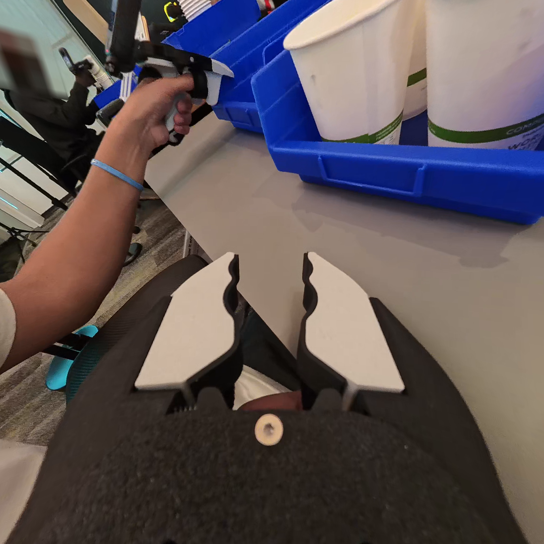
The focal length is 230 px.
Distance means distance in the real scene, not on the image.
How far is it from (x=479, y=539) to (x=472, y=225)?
16.9 cm

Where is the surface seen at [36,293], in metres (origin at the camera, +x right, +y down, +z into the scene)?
(-0.279, 0.026, 0.271)

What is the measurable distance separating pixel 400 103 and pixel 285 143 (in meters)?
0.094

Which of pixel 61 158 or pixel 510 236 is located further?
pixel 61 158

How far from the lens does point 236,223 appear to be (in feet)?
0.856

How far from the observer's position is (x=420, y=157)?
13.4cm

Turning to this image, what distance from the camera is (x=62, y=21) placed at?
3.109 m

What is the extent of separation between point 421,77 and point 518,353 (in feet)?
0.763

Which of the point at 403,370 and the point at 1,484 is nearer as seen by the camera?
the point at 403,370

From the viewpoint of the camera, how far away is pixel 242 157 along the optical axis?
0.356 m

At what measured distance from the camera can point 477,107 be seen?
0.130m

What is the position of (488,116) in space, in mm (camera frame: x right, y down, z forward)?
(124, -89, 131)

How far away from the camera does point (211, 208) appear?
303 millimetres

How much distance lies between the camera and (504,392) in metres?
0.102

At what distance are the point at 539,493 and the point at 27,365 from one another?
2435 mm

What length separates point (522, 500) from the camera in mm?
85

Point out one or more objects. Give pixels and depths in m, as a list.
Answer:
- blue bin (412, 176): 0.143 m
